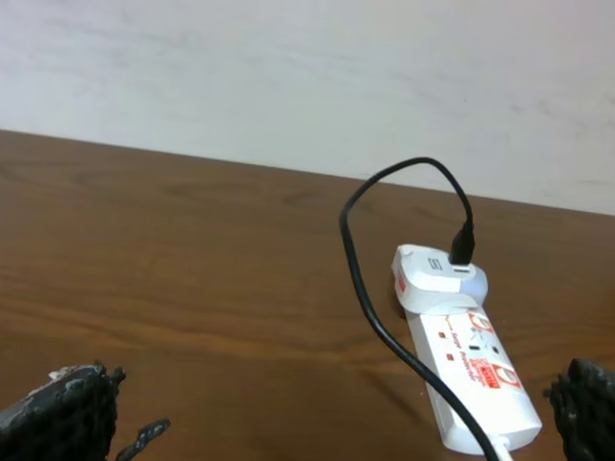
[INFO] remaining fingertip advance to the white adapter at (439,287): 9 in
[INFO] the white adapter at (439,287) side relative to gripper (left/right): right
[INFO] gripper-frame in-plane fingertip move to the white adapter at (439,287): right: 3 in / down: 4 in
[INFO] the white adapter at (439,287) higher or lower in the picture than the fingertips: higher
